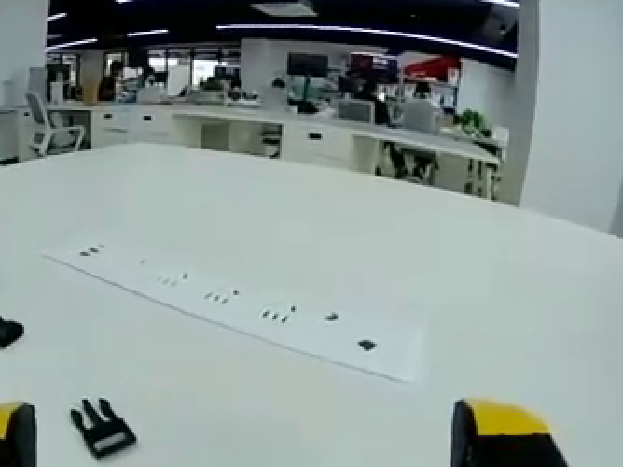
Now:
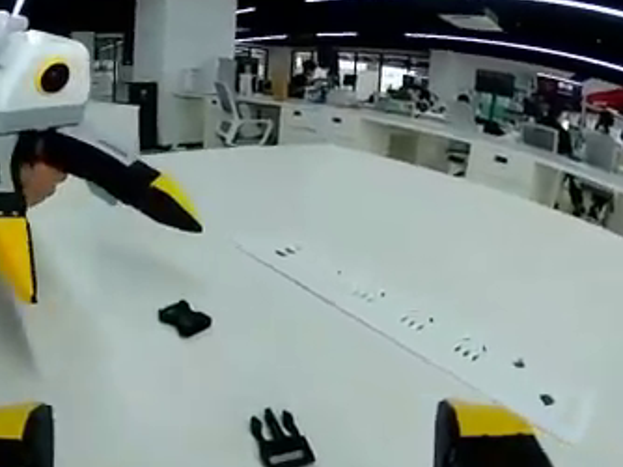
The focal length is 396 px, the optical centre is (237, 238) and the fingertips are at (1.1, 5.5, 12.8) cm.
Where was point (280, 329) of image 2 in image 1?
[89, 325]
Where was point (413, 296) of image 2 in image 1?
[219, 273]
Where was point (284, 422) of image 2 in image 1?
[102, 409]
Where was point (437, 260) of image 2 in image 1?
[243, 237]
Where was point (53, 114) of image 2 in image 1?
out of view
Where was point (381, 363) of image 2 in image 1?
[190, 340]
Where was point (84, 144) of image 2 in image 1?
out of view
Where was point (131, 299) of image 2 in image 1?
out of view
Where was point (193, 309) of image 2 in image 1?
[5, 319]
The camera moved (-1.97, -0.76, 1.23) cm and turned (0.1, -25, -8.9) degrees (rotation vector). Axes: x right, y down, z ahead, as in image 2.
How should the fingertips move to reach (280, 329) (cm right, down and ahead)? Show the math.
Same point in image 1: (89, 325)
Lens distortion: too large to triangulate
Estimated depth ≈ 22.5 cm
Right of the camera = (x − centre x) × depth / focal length = (280 − 237) × 22.5 / 396 = 2.4 cm
Down from the camera = (y − centre y) × depth / focal length = (329 − 238) × 22.5 / 396 = 5.2 cm
Offset = (right, down, depth) − fingertips = (2.4, 5.2, 22.5) − (1.1, 5.5, 12.8) = (1.3, -0.3, 9.7) cm
Between the fingers? no
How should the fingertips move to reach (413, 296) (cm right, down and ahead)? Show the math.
Same point in image 1: (219, 273)
Lens distortion: too large to triangulate
Estimated depth ≈ 26.3 cm
Right of the camera ≈ 12.7 cm
Down from the camera ≈ 4.1 cm
Offset = (right, down, depth) − fingertips = (12.7, 4.1, 26.3) − (1.1, 5.5, 12.8) = (11.6, -1.4, 13.5) cm
Between the fingers? no
